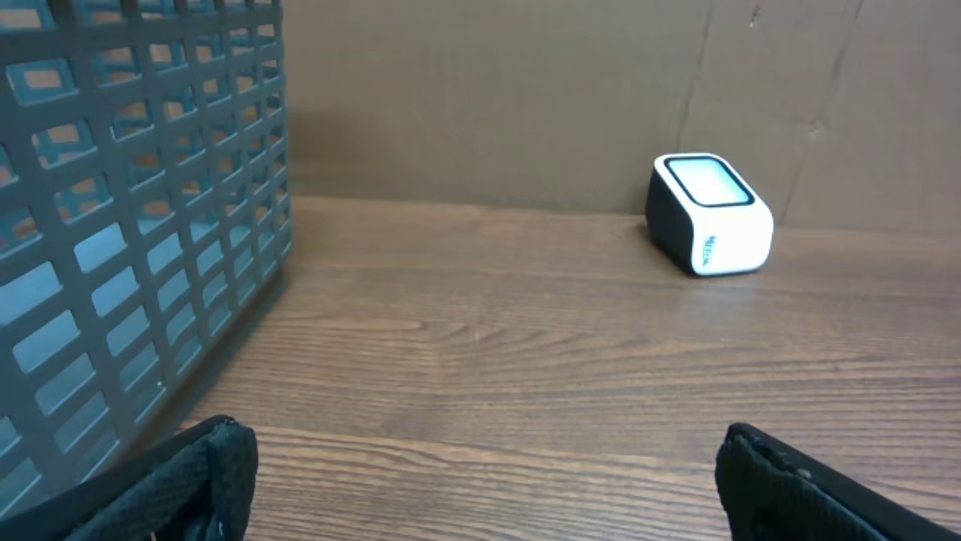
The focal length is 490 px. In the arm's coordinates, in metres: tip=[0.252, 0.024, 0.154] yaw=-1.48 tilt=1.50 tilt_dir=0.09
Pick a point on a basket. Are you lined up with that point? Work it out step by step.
Basket: pixel (150, 226)
Spot straight below the gripper: below the image
Error right in the image ≈ -0.169 m
Error up in the image ≈ 0.162 m
Image right, in the arm's axes = (cos(yaw), sin(yaw)) = (cos(-1.48), sin(-1.48)) = (0.091, -0.996)
Image up, in the arm's axes = (-sin(yaw), cos(yaw)) = (0.996, 0.091)
Move = error right * image right + error up * image up = -0.169 * (0.091, -0.996) + 0.162 * (0.996, 0.091) = (0.146, 0.183) m
New position = tip + move = (0.252, 0.024) + (0.146, 0.183) = (0.398, 0.207) m
Length of the move = sqrt(0.146^2 + 0.183^2) = 0.234 m
Lined up (within 0.02 m)? 0.234 >= 0.02, so no
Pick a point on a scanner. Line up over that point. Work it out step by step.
Scanner: pixel (707, 214)
Spot straight below the gripper: below the image
Error right in the image ≈ 0.219 m
Error up in the image ≈ 0.364 m
Image right, in the arm's axes = (cos(yaw), sin(yaw)) = (cos(-1.48), sin(-1.48)) = (0.091, -0.996)
Image up, in the arm's axes = (-sin(yaw), cos(yaw)) = (0.996, 0.091)
Move = error right * image right + error up * image up = 0.219 * (0.091, -0.996) + 0.364 * (0.996, 0.091) = (0.382, -0.185) m
New position = tip + move = (0.252, 0.024) + (0.382, -0.185) = (0.634, -0.161) m
Length of the move = sqrt(0.382^2 + (-0.185)^2) = 0.424 m
Already lined up (within 0.02 m)? 0.424 >= 0.02, so no
